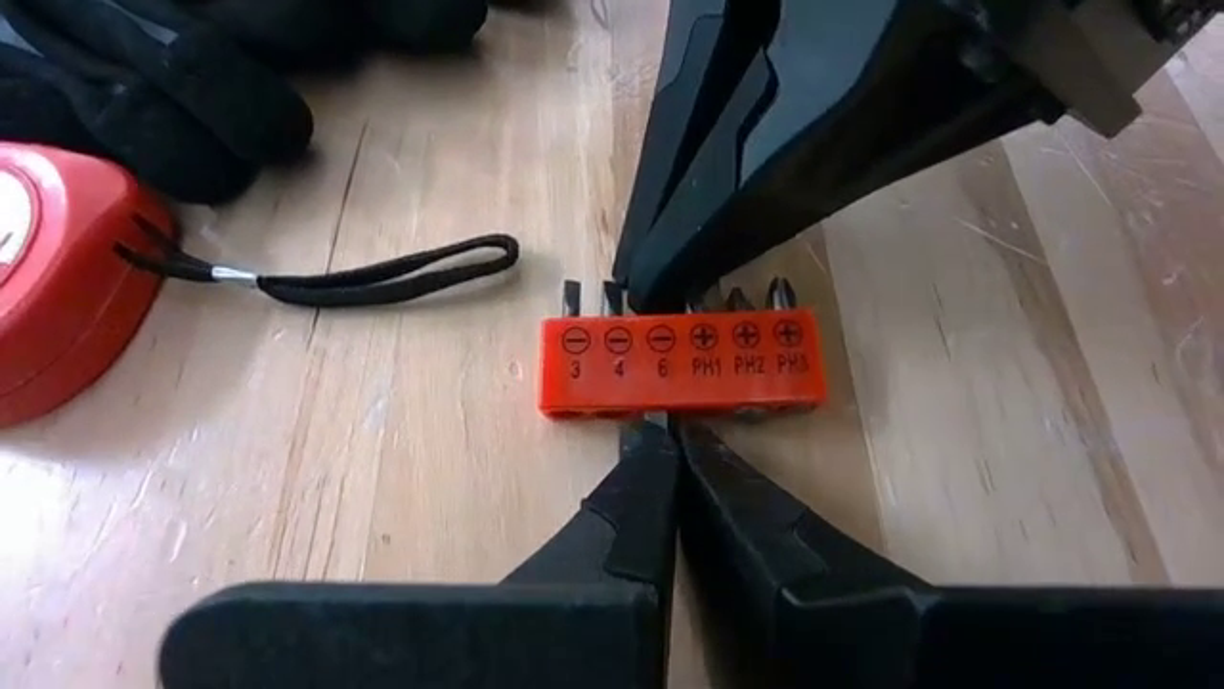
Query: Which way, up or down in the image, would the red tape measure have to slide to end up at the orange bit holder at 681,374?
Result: down
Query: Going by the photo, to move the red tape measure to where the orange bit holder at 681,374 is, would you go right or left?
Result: right
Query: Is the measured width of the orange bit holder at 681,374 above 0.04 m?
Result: no
